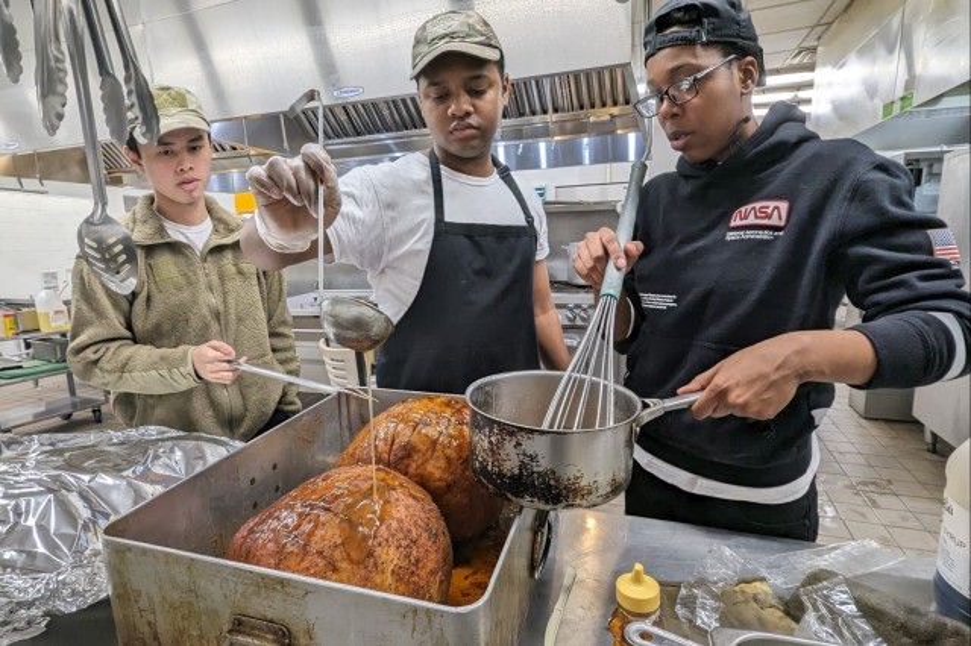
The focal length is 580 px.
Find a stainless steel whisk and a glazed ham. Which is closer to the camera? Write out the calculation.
Stainless steel whisk: pixel (600, 337), depth ≈ 89.6 cm
Glazed ham: pixel (354, 534), depth ≈ 63.3 cm
Compare the depths: 63.3 < 89.6
Closer to the camera: glazed ham
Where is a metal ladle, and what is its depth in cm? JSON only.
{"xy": [342, 308], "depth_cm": 82.0}
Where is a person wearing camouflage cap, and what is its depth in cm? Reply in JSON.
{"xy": [431, 226], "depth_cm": 123.1}
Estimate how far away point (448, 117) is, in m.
1.184
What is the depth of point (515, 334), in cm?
129.4
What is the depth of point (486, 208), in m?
1.308
